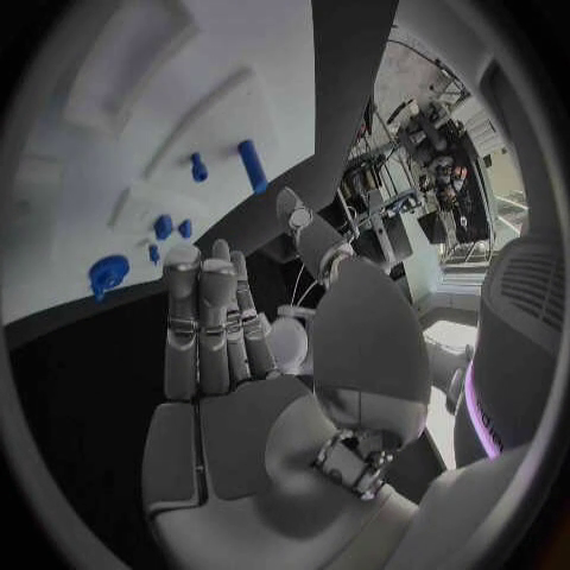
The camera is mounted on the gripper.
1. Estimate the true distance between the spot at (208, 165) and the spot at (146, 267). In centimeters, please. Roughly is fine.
22
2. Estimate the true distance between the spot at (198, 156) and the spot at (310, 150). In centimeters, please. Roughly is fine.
17
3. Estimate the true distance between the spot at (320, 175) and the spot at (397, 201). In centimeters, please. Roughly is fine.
118
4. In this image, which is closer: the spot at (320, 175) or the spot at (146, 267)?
spot at (146, 267)
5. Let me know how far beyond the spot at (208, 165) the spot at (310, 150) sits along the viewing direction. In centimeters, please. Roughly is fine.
7
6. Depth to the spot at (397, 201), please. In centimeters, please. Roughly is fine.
102
